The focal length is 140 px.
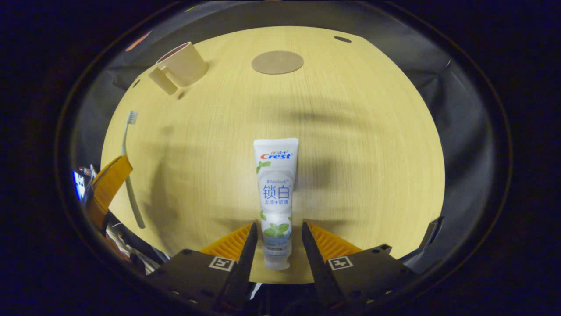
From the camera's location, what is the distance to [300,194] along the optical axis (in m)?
0.153

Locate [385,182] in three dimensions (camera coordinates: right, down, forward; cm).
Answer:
(13.7, 3.1, 14.8)

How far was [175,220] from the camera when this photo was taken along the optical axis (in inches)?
6.00

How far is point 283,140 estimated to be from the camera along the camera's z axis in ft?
0.527

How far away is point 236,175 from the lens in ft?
0.524

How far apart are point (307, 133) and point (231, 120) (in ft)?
0.339

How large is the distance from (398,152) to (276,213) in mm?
192

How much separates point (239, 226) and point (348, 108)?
226mm

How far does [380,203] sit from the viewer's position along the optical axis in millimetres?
143

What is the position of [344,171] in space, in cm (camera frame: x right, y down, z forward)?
(7.5, 1.3, 15.4)

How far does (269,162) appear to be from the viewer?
0.458 ft

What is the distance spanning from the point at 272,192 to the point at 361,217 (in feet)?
0.387

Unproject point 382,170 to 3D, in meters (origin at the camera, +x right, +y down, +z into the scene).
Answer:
(0.133, 0.014, 0.151)

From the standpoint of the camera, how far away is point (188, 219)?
0.152 m

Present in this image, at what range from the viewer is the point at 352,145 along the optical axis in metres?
0.159

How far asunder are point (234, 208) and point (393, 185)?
0.695 feet

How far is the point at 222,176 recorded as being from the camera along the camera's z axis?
0.527ft

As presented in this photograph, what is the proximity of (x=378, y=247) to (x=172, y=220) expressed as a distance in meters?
0.260
